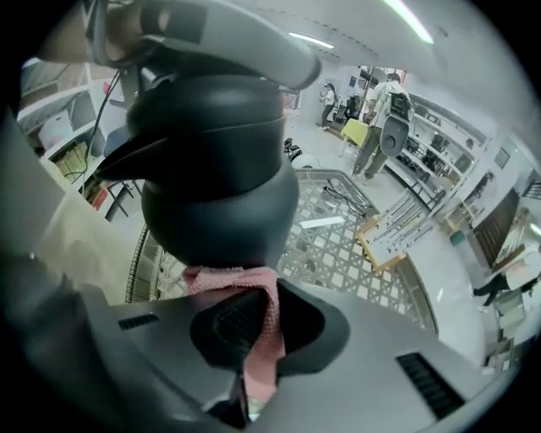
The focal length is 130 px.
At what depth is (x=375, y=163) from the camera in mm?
1399

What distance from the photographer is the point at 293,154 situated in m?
1.157

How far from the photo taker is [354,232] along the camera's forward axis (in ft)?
0.925

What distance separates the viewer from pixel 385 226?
205 mm

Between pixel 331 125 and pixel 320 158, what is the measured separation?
311.6 cm

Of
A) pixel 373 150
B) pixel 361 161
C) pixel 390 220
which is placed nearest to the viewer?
pixel 390 220

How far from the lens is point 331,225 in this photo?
0.956 feet

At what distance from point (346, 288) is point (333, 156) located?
2.617 meters

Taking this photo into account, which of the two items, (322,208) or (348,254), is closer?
(348,254)

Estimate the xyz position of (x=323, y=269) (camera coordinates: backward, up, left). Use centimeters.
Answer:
(-22.4, -9.8, -9.4)

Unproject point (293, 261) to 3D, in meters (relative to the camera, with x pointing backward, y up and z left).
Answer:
(-0.230, -0.083, -0.037)

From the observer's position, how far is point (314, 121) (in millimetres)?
4139

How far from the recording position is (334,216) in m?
0.309

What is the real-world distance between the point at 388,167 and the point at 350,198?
3.334 meters

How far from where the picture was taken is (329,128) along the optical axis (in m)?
3.725

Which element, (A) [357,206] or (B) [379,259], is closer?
(B) [379,259]

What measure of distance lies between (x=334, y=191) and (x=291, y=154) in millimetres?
982

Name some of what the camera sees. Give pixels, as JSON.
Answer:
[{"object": "pink cloth", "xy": [226, 282]}]
